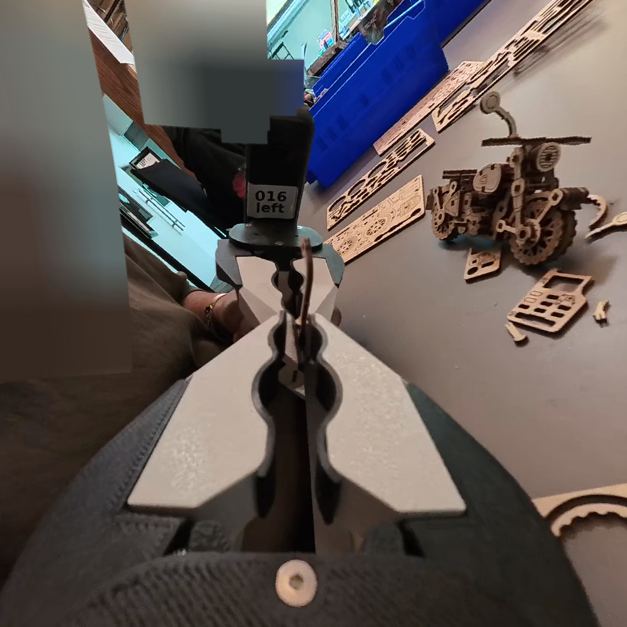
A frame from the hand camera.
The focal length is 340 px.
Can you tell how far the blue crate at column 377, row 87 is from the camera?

That's 0.600 meters.

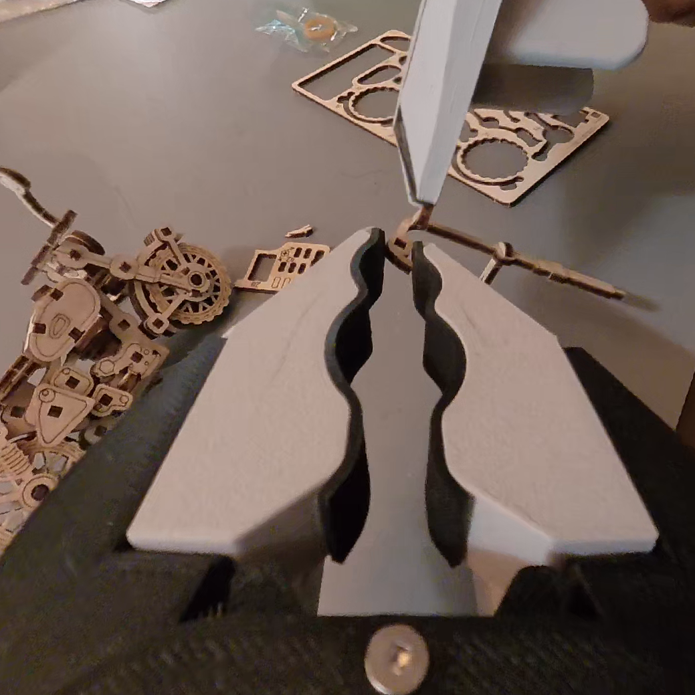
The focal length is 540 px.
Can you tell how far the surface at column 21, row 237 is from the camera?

That's 0.281 meters.

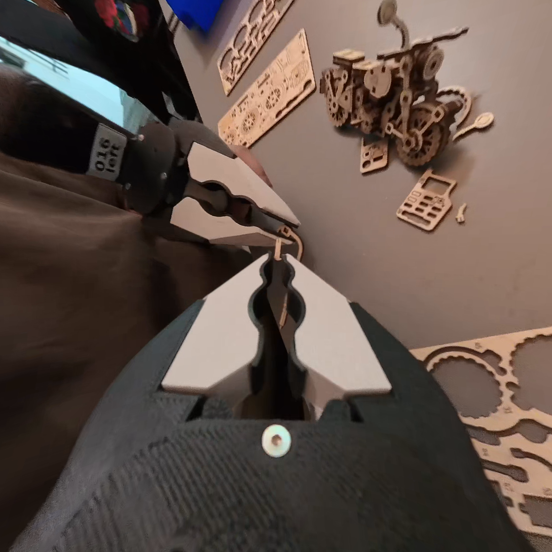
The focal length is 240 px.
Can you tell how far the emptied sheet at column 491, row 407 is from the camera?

That's 0.131 meters.

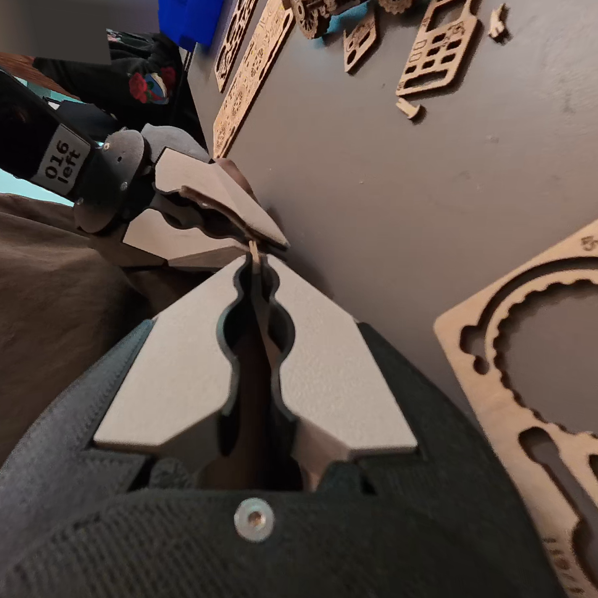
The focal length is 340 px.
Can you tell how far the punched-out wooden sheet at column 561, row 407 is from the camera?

That's 0.087 meters.

